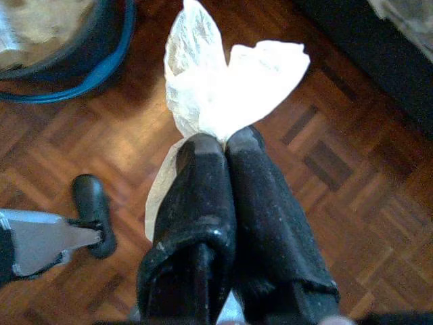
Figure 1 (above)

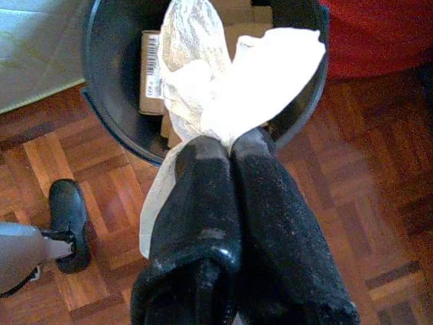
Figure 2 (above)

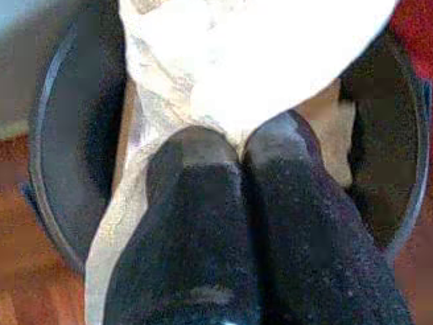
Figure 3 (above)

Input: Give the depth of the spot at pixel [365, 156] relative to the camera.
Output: 0.438 m
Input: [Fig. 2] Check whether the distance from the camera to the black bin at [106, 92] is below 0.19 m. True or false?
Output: False
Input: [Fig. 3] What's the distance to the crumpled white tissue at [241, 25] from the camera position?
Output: 0.098 m
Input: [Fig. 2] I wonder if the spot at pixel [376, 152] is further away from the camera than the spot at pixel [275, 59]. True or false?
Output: True
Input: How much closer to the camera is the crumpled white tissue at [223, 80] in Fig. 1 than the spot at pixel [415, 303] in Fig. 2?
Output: 0.587 m
